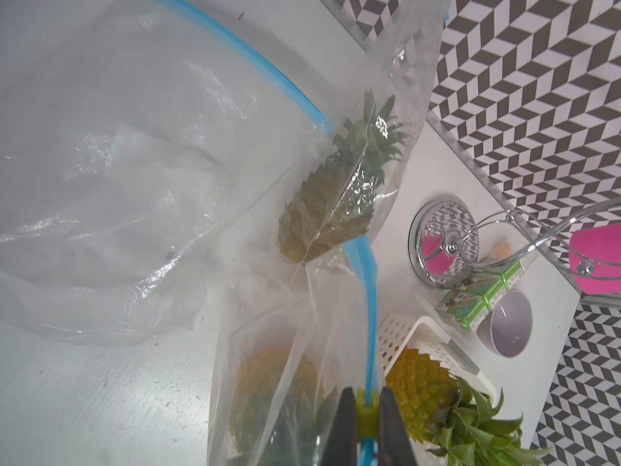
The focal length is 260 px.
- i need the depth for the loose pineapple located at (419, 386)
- 0.284 metres
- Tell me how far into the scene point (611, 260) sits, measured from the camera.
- 0.267 metres
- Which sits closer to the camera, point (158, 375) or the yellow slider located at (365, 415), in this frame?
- The yellow slider located at (365, 415)
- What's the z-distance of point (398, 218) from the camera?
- 0.422 metres
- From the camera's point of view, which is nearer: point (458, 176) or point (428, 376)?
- Point (428, 376)
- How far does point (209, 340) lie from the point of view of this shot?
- 0.333 metres
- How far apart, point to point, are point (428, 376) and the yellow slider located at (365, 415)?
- 0.267 metres
